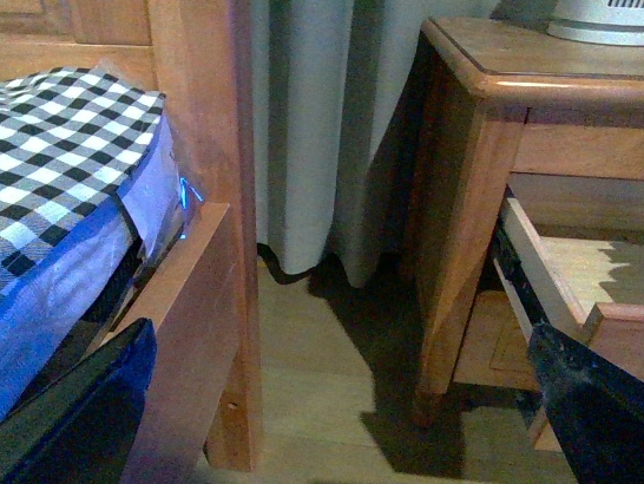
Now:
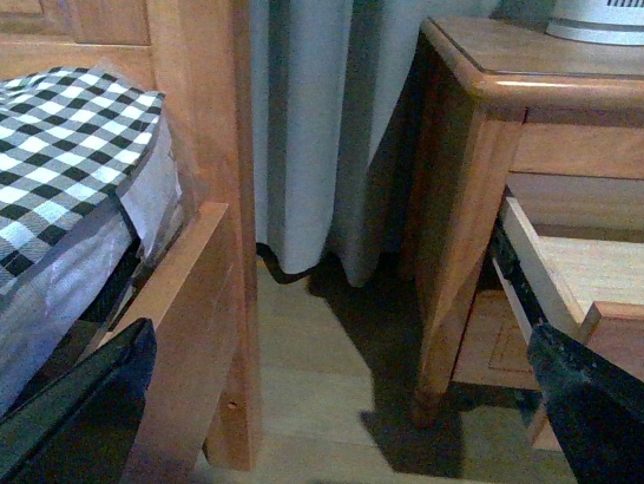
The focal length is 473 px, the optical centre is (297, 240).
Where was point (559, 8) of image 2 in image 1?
[560, 9]
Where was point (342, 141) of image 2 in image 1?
[343, 141]
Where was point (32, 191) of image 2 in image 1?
[34, 192]
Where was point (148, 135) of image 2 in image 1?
[149, 135]
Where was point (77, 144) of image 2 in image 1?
[78, 144]
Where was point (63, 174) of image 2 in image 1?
[64, 174]
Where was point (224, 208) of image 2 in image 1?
[225, 208]
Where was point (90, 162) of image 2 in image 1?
[91, 162]
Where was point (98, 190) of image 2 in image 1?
[99, 191]
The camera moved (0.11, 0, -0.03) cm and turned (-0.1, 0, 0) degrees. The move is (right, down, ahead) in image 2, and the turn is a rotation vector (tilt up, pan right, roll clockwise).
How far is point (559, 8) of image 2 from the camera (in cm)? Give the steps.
Same point in image 1: (560, 9)
Lens distortion: small
With the camera's turn undone = (560, 9) rotated by (0.1, 0, 0) degrees = (560, 8)
Shift in x = 560 - 559 = 1 px, too small to triangulate
Depth ~ 56.1 cm
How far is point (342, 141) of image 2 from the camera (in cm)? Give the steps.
Same point in image 1: (343, 141)
Lens distortion: small
With the camera's turn undone = (343, 141) rotated by (0.1, 0, 0) degrees = (343, 140)
Shift in x = 343 - 342 = 1 px, too small to triangulate
Depth ~ 82.2 cm
